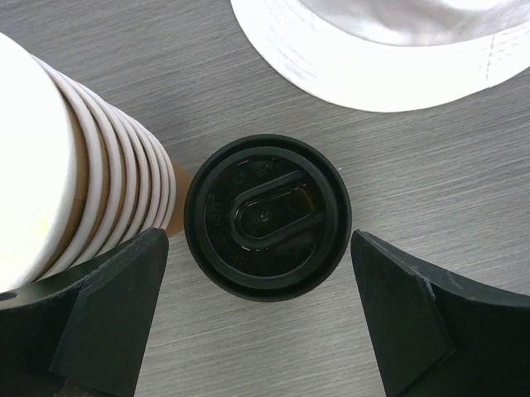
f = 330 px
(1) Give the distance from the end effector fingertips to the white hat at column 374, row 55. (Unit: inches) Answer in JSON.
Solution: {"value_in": 6.9}
